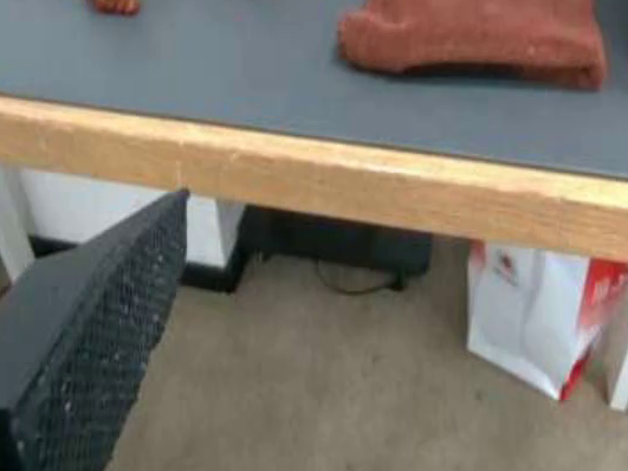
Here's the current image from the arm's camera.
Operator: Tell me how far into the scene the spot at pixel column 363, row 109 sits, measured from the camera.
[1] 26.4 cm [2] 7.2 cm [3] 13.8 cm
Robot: [1] 26.4 cm
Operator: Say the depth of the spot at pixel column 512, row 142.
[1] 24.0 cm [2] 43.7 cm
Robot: [1] 24.0 cm
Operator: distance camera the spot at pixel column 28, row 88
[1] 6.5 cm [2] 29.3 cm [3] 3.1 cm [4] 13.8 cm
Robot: [2] 29.3 cm
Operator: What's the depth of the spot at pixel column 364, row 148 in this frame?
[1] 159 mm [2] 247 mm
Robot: [2] 247 mm
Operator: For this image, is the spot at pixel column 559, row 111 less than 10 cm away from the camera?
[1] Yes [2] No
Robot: [2] No
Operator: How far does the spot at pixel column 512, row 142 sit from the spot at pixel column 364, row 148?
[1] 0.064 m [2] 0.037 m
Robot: [1] 0.064 m
